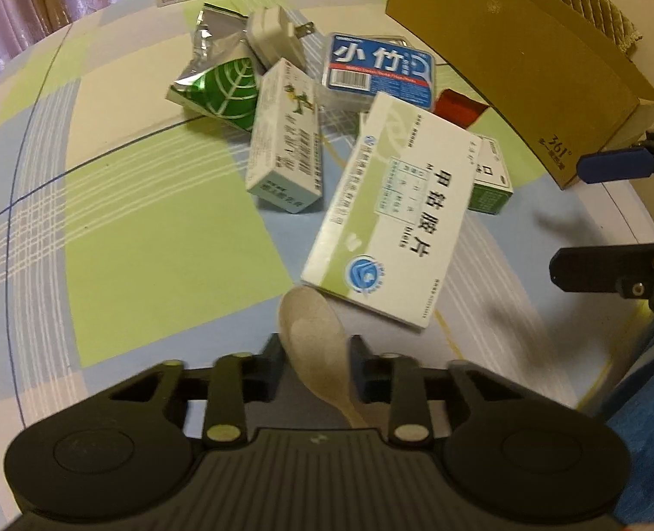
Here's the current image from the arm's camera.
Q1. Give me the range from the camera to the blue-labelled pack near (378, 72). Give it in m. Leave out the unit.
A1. 0.191

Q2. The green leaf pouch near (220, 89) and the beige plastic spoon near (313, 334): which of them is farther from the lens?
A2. green leaf pouch

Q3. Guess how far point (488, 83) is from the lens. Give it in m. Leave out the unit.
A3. 0.269

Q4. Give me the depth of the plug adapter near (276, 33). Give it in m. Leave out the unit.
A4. 0.205

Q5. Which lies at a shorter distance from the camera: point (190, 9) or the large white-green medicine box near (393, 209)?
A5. large white-green medicine box near (393, 209)

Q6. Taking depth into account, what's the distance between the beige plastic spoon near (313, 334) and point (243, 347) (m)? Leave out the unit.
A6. 0.046

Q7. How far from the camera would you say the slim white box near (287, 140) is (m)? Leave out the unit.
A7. 0.182

